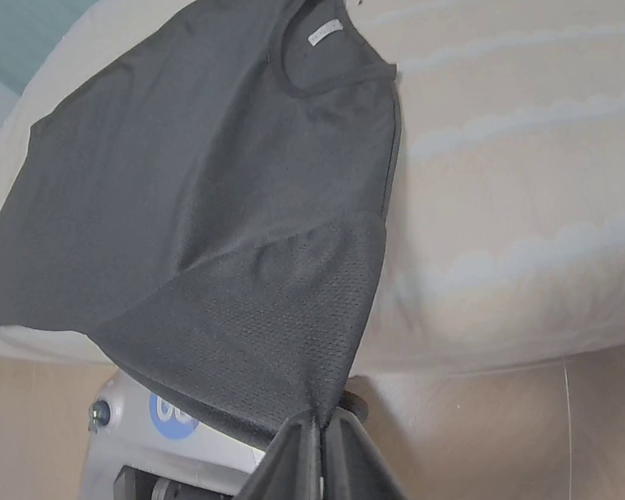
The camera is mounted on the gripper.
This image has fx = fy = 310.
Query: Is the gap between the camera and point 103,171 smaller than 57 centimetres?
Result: Yep
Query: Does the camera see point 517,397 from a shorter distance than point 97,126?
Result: Nope
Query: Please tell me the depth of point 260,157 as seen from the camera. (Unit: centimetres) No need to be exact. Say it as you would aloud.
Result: Twenty centimetres
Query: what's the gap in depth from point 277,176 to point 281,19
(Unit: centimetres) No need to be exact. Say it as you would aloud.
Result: Six centimetres
